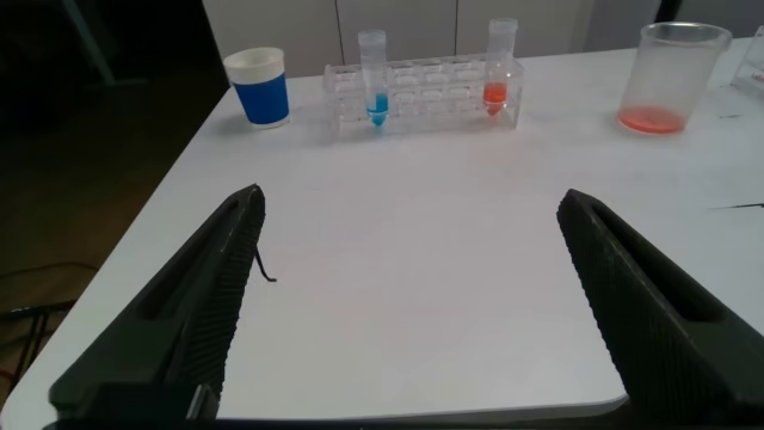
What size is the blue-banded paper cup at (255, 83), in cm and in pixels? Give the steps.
Physical size ≈ 10.6 cm
Opposite edges: (252, 49), (260, 126)
Size in the image = √((260 - 252)² + (126 - 49)²) = 77 px
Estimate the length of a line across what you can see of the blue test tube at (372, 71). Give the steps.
Physical size ≈ 10.8 cm
Opposite edges: (371, 30), (375, 124)
Size in the image = √((375 - 371)² + (124 - 30)²) = 94 px
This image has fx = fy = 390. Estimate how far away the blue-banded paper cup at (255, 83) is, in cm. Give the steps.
Depth = focal length · physical size / size in the image = 390 · 10.6 / 77 = 53.7 cm
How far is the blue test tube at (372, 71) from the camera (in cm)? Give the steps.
Depth = focal length · physical size / size in the image = 390 · 10.8 / 94 = 44.8 cm
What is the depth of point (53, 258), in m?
1.572
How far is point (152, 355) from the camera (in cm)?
6.6
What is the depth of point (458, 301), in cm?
29.7
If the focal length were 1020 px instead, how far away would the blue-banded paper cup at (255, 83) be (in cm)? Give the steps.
Depth = focal length · physical size / size in the image = 1020 · 10.6 / 77 = 140.4 cm
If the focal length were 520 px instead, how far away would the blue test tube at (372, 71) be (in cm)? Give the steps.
Depth = focal length · physical size / size in the image = 520 · 10.8 / 94 = 59.7 cm
